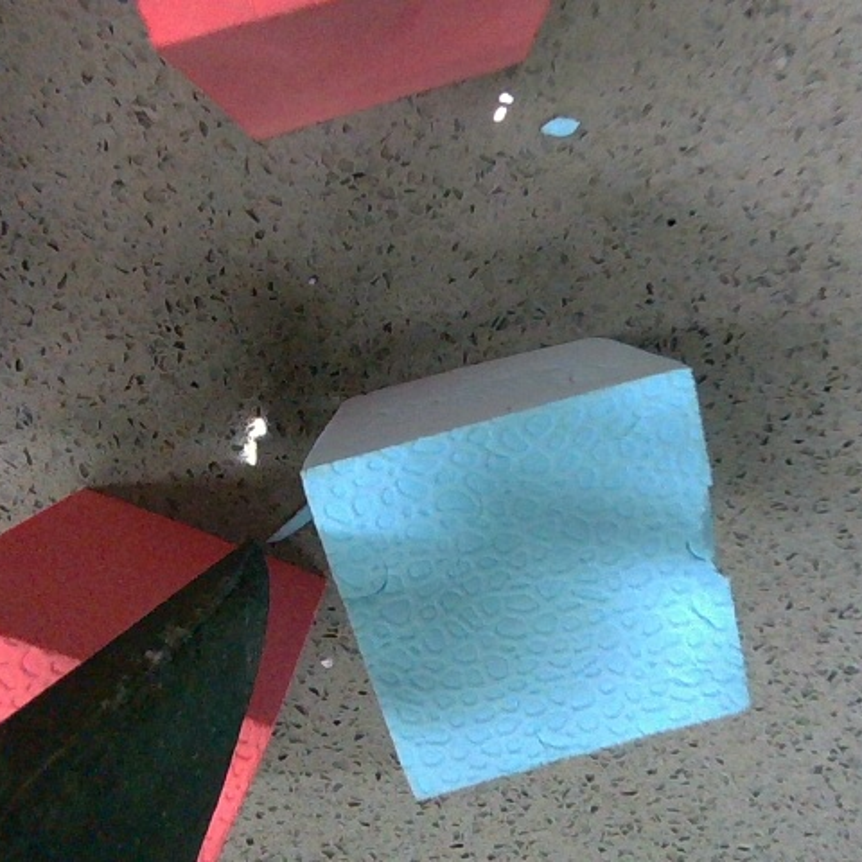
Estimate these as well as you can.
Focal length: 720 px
* **hand move to the block at 510,507:** 0.008 m left, 0.008 m up, 0.005 m forward.
* **offset from gripper axis to the red foam cube at 36,600:** 0.082 m left, 0.010 m down.
